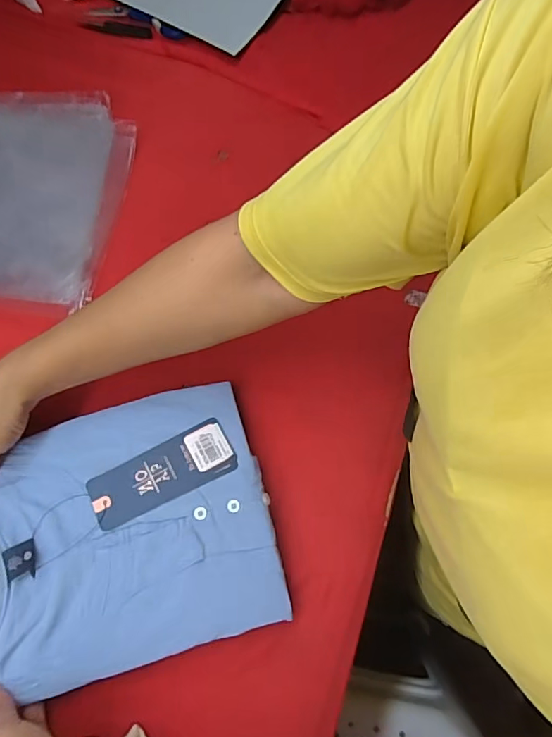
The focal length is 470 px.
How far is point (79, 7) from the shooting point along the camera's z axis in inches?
24.85

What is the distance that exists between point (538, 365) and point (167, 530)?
0.997 feet

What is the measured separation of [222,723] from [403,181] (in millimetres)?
400

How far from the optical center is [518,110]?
0.592 feet

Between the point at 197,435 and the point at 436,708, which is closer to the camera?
the point at 197,435

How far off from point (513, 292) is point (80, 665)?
395mm

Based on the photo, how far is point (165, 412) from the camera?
1.382ft

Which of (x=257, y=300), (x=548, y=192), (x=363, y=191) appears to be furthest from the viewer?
(x=257, y=300)

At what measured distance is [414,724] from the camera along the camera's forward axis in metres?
0.543

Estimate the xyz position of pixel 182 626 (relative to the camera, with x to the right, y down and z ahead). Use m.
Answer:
(-0.073, 0.202, 0.371)

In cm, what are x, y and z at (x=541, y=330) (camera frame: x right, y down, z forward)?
(11.1, -1.6, 19.4)

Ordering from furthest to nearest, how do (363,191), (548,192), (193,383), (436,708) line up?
(436,708) > (193,383) > (363,191) > (548,192)

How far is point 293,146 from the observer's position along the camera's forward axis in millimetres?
563

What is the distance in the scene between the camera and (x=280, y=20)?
2.013 feet

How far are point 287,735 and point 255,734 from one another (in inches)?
0.95

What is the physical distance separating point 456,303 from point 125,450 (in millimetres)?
301

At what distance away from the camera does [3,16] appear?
60.5 cm

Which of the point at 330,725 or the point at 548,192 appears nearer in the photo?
the point at 548,192

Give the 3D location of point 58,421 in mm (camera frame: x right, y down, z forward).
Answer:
(-195, 48, 427)

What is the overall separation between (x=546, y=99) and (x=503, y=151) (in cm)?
2.4

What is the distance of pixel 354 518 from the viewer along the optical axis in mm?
428

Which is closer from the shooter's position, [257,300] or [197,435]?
[257,300]

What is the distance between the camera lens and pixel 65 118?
55.5 cm
